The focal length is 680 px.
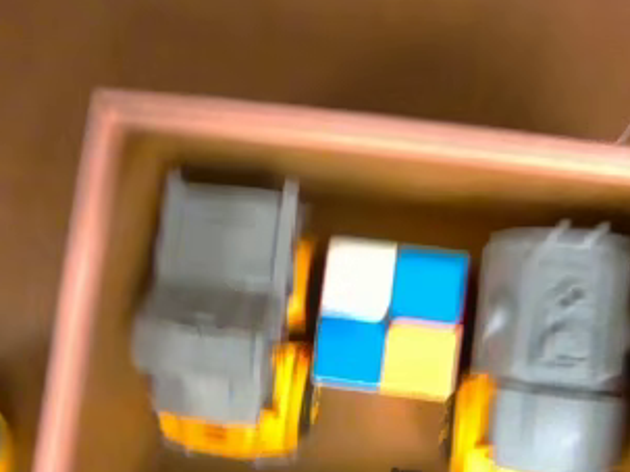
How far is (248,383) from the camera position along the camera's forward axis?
0.223 m

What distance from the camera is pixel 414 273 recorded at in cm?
24.1

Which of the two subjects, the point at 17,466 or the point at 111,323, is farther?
the point at 17,466

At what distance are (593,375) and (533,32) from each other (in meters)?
0.162

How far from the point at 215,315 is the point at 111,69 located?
15.8 cm

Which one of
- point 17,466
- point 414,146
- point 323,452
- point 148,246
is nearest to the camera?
point 414,146

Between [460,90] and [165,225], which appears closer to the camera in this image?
[165,225]

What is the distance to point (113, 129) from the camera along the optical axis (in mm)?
215

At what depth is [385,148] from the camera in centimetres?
20.2

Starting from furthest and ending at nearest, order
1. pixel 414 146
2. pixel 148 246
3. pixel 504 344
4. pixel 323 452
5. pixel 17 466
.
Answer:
1. pixel 17 466
2. pixel 323 452
3. pixel 148 246
4. pixel 504 344
5. pixel 414 146

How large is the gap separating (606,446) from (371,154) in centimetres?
11.9

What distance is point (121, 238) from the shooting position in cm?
22.5

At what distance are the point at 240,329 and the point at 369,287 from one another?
5.0 centimetres

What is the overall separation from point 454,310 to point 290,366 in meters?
0.064

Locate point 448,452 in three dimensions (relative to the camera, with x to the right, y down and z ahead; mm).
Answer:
(52, 84, 256)

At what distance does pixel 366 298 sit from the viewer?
242 millimetres

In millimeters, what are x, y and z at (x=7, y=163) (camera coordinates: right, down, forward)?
(-146, -34, 330)

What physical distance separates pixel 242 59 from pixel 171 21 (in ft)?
0.131

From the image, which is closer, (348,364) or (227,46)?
(348,364)

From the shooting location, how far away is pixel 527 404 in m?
0.212

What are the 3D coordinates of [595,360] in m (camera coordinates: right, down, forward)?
(0.090, 0.040, 0.209)

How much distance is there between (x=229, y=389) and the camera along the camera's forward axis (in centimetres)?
22.6

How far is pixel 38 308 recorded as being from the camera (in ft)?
1.043
